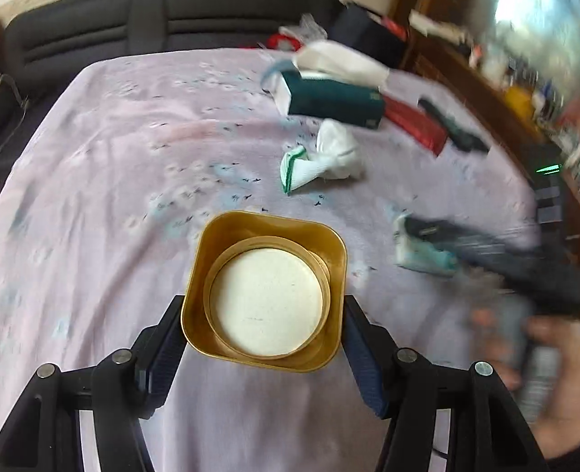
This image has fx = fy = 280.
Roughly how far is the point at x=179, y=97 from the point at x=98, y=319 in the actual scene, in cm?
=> About 32.0 cm.
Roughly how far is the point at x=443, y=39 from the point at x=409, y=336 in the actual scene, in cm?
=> About 106.9 cm.
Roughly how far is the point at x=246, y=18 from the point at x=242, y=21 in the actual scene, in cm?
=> About 2.3 cm.
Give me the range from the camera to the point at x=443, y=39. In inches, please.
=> About 28.6 in.
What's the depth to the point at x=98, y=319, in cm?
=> About 17.5 cm.
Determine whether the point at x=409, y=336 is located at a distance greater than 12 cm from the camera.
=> Yes.
